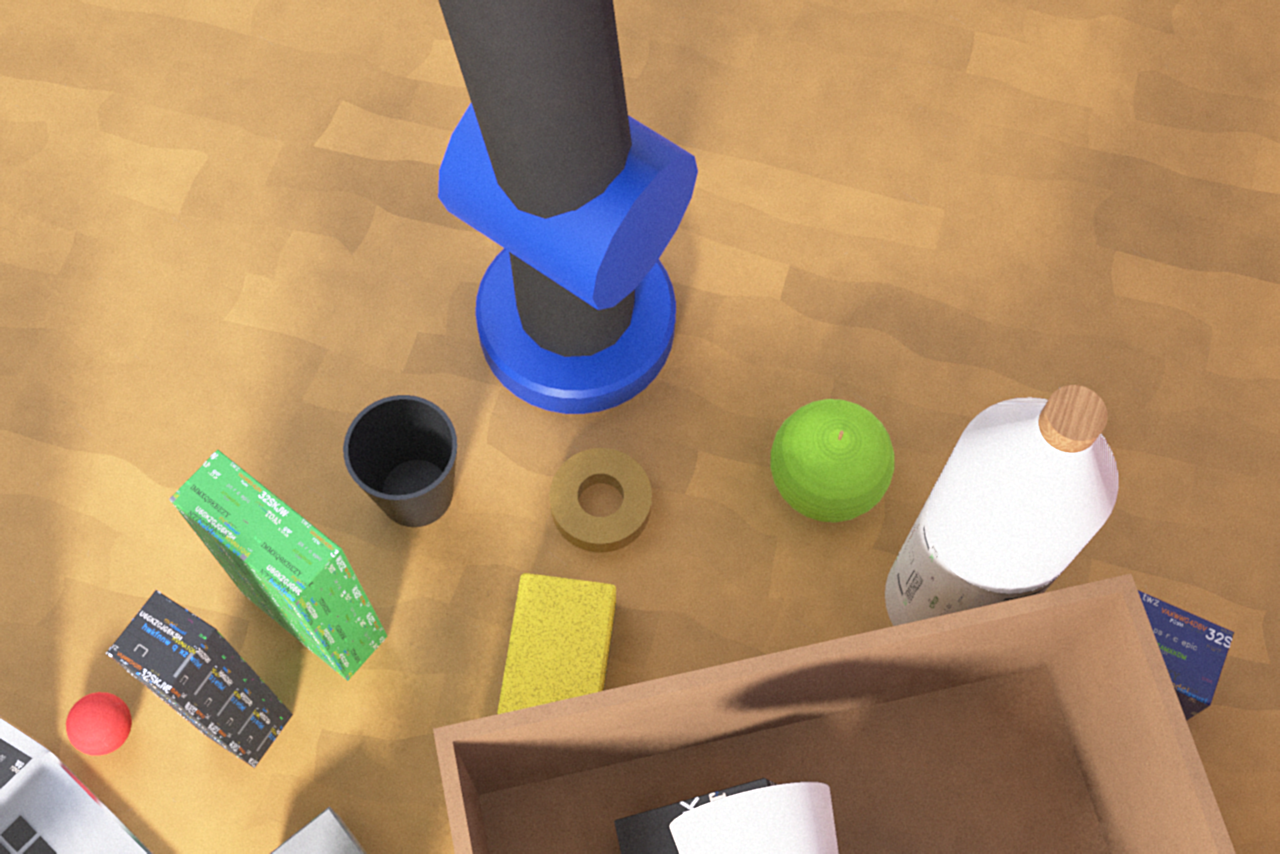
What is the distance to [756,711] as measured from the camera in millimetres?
924

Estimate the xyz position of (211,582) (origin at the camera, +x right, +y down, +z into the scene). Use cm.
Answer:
(-29.0, 10.5, 102.3)

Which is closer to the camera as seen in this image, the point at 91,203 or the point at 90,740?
the point at 90,740

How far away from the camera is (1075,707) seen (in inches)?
37.89

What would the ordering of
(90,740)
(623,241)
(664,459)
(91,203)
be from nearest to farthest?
(623,241) → (90,740) → (664,459) → (91,203)

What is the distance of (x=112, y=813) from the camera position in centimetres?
95.3

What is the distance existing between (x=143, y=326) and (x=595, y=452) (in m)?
0.348

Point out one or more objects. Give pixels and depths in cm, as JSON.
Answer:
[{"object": "cup", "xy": [404, 458], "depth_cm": 105.1}]

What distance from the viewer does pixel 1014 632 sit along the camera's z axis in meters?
0.885

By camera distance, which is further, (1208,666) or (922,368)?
(922,368)

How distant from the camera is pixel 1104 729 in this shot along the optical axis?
920 millimetres

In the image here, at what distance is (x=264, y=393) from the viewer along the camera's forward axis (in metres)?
1.079

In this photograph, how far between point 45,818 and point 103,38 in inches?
24.09

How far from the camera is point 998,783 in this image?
3.191 ft

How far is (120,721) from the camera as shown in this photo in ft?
3.131

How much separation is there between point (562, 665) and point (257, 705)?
0.624 ft

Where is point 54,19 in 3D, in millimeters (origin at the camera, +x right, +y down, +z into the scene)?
(-468, -326, 1207)

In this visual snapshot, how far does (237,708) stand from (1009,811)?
0.486 metres
